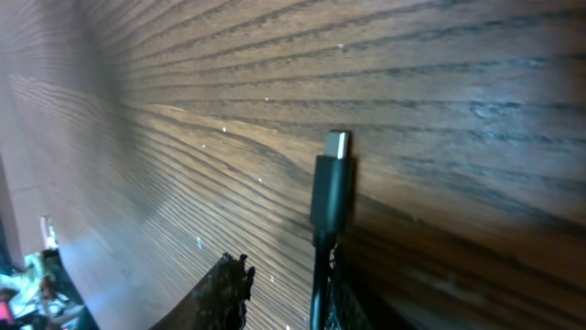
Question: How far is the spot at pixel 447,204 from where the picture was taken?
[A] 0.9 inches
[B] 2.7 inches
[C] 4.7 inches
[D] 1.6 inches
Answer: [B] 2.7 inches

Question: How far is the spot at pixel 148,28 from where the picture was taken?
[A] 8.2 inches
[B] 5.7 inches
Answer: [B] 5.7 inches

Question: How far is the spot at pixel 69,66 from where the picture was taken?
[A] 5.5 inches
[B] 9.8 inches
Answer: [B] 9.8 inches

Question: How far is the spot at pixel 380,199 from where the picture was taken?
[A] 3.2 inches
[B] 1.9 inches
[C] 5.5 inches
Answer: [A] 3.2 inches

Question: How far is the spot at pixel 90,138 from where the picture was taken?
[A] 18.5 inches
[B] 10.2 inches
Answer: [B] 10.2 inches

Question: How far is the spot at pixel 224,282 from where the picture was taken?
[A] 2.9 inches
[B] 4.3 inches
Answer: [A] 2.9 inches

